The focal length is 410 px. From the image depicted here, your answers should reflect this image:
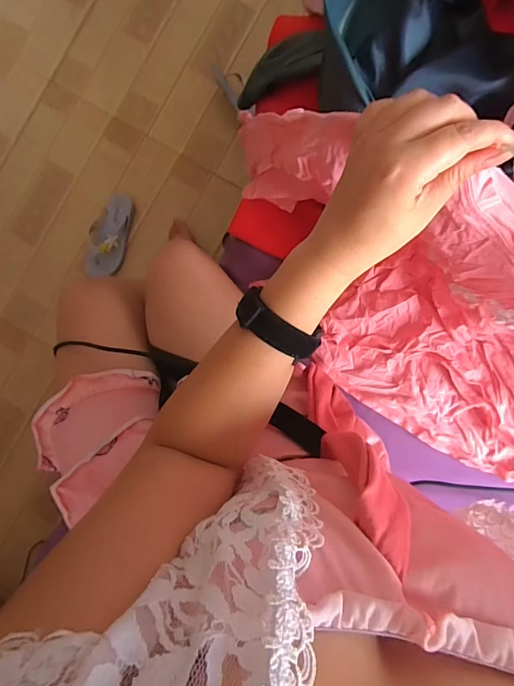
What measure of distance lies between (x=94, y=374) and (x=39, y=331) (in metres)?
0.66

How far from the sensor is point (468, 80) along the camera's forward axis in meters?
0.41

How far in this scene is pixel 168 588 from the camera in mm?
182

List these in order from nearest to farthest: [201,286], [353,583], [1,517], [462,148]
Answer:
[353,583], [462,148], [201,286], [1,517]

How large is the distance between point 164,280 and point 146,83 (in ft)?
2.56

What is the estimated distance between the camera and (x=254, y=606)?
0.572ft

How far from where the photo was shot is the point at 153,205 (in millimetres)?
1027

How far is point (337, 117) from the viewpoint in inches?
11.36

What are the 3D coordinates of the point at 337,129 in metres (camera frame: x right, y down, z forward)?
(0.058, -0.153, 0.295)

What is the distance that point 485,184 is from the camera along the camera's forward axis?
0.27 meters

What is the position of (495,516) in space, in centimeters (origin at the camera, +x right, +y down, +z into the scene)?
(16.2, 11.8, 27.9)

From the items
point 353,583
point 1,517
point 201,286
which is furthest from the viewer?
point 1,517

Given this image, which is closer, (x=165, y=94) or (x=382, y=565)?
(x=382, y=565)

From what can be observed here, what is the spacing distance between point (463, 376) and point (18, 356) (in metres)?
0.99

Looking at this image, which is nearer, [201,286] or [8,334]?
[201,286]

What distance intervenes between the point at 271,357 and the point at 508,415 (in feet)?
1.35

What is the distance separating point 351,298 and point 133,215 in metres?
0.69

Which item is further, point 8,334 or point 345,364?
point 8,334

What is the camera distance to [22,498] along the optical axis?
102.6 centimetres

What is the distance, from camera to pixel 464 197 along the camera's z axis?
282 mm

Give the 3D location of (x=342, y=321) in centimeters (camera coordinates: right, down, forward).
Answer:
(11.3, -2.8, 53.9)

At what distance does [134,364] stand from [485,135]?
1.507 feet

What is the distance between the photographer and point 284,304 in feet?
0.96
